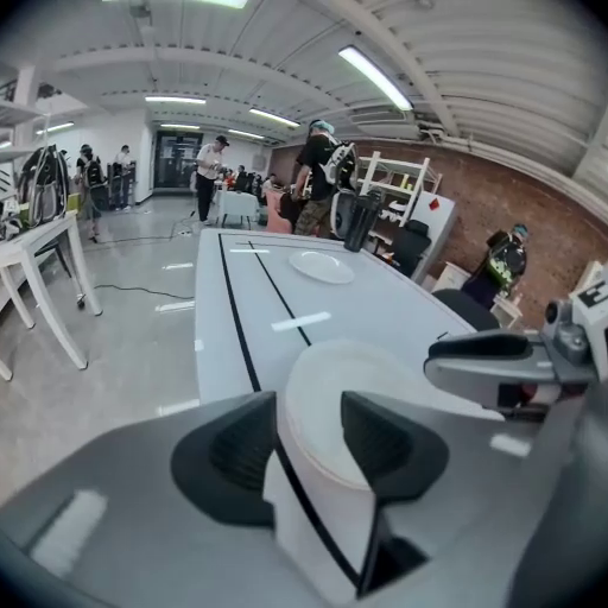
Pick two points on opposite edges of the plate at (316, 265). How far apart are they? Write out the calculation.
Physical size ≈ 15.1 cm
Edge pixels: (291, 256), (353, 277)
Apparent size = √((353 − 291)² + (277 − 256)²) = 65 px
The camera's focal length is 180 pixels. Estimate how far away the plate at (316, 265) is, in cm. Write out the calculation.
Depth = focal length × physical size ÷ apparent size = 180 × 15.1 ÷ 65 = 41.8 cm
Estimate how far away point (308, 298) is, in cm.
29.5
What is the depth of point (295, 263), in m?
0.38
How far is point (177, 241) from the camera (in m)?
2.17
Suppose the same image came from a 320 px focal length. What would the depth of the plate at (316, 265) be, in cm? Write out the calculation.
Depth = focal length × physical size ÷ apparent size = 320 × 15.1 ÷ 65 = 74.3 cm
